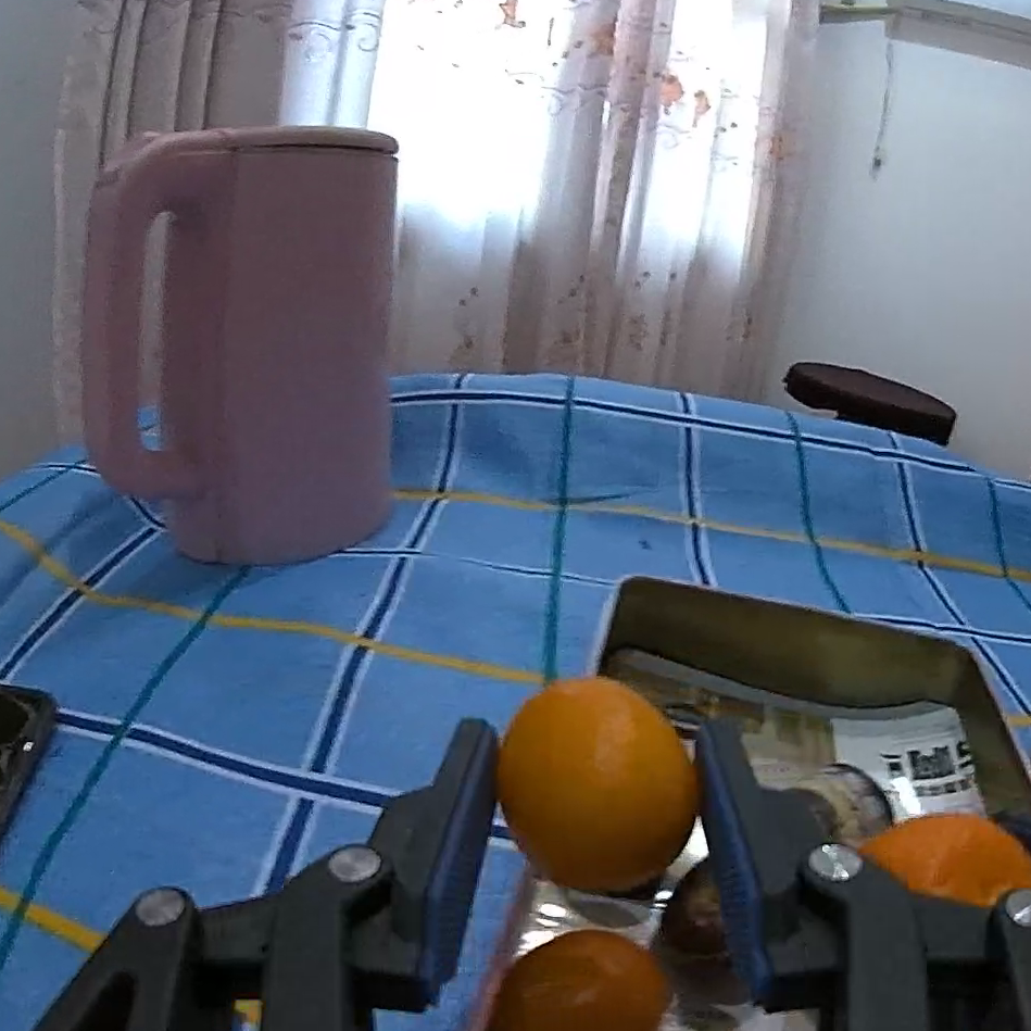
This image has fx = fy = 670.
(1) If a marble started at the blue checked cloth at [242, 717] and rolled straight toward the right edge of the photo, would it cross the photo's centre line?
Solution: Yes
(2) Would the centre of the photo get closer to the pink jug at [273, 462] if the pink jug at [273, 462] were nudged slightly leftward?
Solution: No
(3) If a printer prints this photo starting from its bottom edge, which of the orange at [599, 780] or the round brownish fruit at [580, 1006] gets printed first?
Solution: The round brownish fruit
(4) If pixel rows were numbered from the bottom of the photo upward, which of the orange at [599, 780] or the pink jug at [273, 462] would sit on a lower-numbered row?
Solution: The orange
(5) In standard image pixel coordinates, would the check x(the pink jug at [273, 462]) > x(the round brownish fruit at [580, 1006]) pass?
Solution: No
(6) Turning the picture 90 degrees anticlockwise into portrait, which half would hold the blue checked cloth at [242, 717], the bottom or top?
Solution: Bottom
